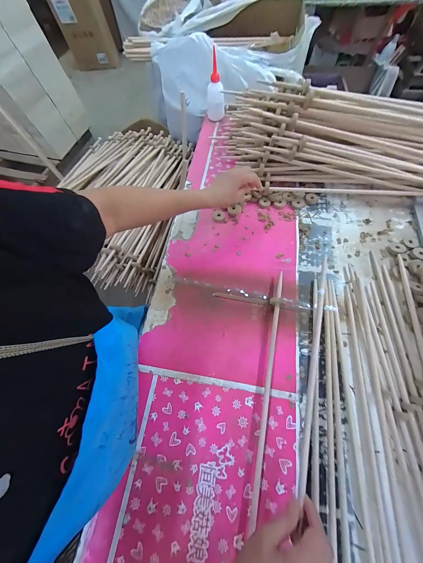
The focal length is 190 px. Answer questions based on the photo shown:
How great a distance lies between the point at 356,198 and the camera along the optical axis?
555 mm

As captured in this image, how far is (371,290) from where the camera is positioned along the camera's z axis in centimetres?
45.3

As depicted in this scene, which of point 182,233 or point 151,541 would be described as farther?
point 182,233

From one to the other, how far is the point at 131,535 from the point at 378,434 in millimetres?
467

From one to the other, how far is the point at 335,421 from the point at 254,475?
0.183m

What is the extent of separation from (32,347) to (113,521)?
386mm

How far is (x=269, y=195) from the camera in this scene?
1.802 feet

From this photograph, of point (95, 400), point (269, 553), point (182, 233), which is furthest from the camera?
point (182, 233)

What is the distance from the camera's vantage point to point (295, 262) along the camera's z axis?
19.42 inches

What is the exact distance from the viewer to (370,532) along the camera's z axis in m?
0.304

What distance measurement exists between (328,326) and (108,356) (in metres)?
0.437

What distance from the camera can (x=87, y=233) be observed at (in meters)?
0.271

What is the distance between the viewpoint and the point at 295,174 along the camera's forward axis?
1.773ft

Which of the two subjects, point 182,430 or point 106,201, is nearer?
point 106,201

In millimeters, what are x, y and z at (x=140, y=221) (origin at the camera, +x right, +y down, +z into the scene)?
(-146, -123, 386)

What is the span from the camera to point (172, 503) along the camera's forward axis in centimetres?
32.8

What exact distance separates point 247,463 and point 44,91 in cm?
240.9

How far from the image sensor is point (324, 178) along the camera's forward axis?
54.0 centimetres

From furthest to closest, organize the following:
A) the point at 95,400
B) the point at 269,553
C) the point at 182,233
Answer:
the point at 182,233 → the point at 269,553 → the point at 95,400

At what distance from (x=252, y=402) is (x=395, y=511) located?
0.888 ft

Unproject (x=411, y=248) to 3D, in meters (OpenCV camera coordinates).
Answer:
(0.506, -0.083, 0.479)

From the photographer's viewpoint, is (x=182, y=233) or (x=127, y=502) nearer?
(x=127, y=502)

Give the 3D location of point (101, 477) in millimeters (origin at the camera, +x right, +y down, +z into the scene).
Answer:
(-128, 228, 220)
